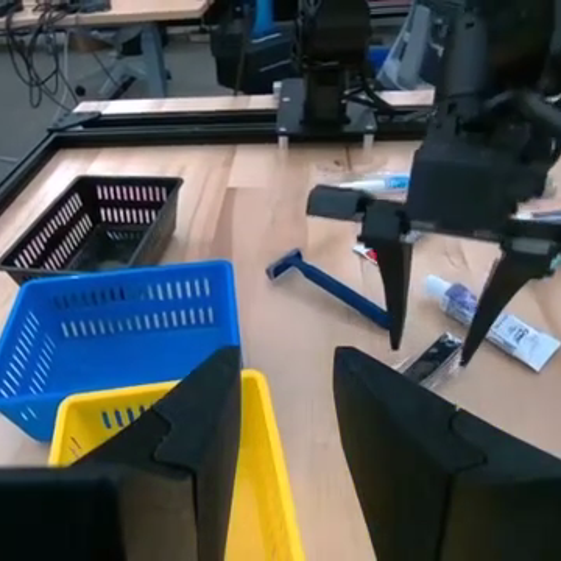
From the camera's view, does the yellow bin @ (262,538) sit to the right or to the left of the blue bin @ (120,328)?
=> right
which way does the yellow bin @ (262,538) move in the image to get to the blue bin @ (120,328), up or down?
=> up
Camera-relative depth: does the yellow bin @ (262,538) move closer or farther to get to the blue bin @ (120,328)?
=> farther
